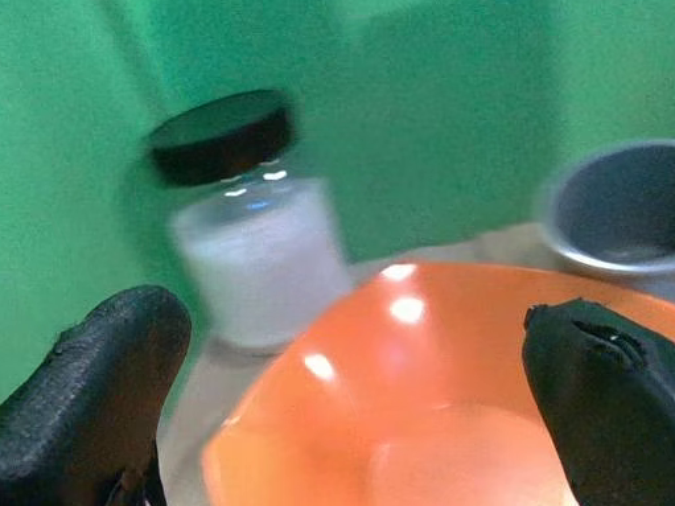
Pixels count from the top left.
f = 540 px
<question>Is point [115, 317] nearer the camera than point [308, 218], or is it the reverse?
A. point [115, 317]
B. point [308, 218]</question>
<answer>A. point [115, 317]</answer>
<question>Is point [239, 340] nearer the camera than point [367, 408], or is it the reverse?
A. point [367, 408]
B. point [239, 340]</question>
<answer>A. point [367, 408]</answer>
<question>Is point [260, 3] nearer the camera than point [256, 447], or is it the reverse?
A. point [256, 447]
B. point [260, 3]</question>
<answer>A. point [256, 447]</answer>
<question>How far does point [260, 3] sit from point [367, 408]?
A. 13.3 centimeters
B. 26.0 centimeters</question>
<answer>B. 26.0 centimeters</answer>
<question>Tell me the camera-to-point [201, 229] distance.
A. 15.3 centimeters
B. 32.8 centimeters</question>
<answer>B. 32.8 centimeters</answer>
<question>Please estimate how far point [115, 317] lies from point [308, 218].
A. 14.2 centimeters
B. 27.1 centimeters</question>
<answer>B. 27.1 centimeters</answer>
